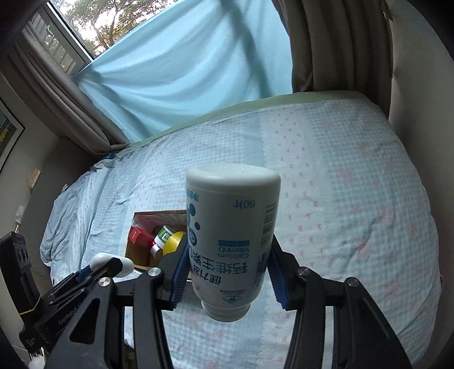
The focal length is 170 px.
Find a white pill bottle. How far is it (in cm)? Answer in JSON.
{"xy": [232, 201], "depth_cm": 7.1}
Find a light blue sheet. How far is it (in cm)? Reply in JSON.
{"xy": [202, 56], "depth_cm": 66.4}
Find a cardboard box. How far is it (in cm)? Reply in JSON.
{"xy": [147, 220], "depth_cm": 52.4}
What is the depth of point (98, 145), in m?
0.94
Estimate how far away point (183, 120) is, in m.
1.04
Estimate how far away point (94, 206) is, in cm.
80.9
